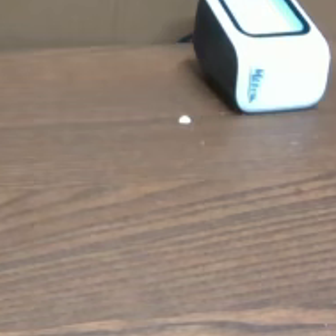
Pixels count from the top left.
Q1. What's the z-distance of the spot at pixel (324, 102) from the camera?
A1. Around 0.564m

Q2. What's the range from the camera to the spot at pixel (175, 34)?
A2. Around 0.664m

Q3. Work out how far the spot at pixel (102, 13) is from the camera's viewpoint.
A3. Around 0.623m

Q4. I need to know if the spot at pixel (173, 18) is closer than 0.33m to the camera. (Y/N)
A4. N

